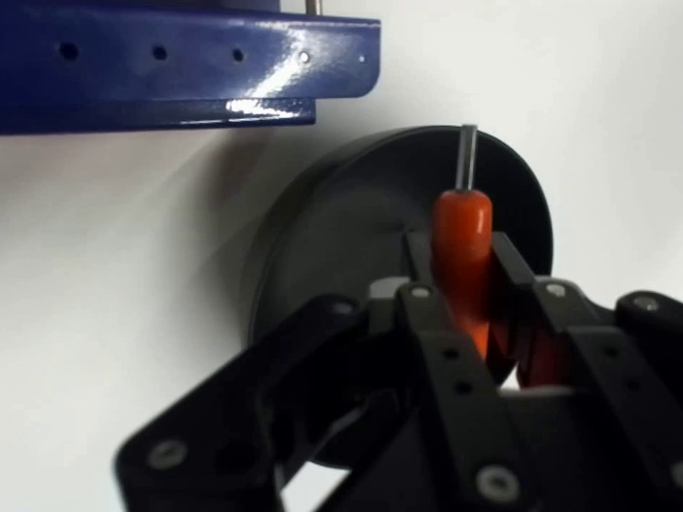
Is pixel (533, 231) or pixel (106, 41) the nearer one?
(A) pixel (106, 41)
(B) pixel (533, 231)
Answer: (A) pixel (106, 41)
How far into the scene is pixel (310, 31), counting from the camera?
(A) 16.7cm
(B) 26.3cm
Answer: (A) 16.7cm
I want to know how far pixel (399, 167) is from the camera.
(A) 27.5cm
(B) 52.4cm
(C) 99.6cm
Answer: (A) 27.5cm
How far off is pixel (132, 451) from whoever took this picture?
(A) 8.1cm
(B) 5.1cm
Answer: (A) 8.1cm
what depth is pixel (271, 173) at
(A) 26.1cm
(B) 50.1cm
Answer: (A) 26.1cm
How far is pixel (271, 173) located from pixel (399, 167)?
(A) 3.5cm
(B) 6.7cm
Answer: (B) 6.7cm
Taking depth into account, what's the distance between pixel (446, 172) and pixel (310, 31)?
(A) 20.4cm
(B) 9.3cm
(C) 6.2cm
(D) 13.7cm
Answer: (D) 13.7cm
